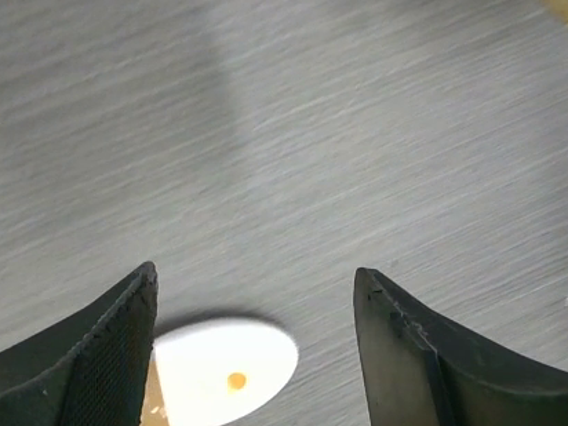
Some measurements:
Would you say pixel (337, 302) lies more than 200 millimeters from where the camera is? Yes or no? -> yes
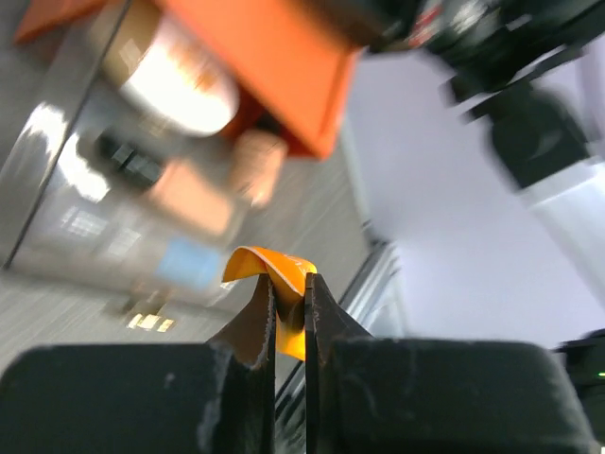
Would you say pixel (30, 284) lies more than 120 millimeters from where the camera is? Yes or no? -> yes
